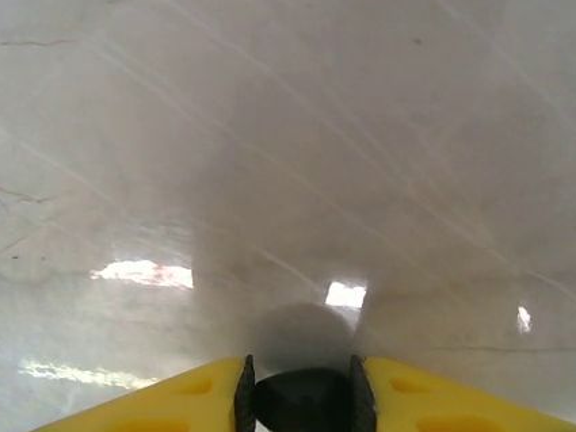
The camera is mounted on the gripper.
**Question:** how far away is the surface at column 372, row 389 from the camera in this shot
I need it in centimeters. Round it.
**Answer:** 8

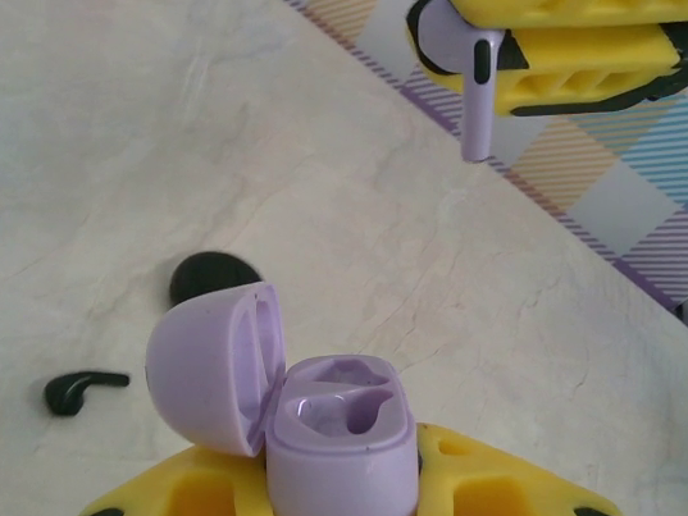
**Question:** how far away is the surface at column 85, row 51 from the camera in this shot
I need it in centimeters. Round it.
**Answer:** 36

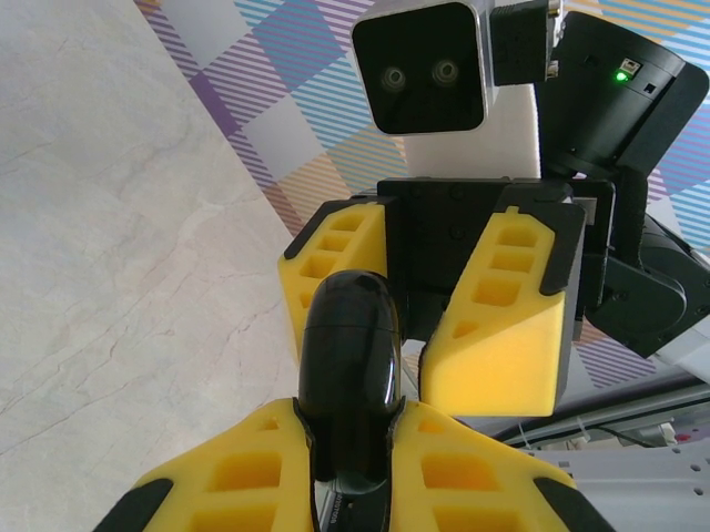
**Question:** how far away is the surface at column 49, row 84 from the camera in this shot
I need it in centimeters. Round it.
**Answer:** 34

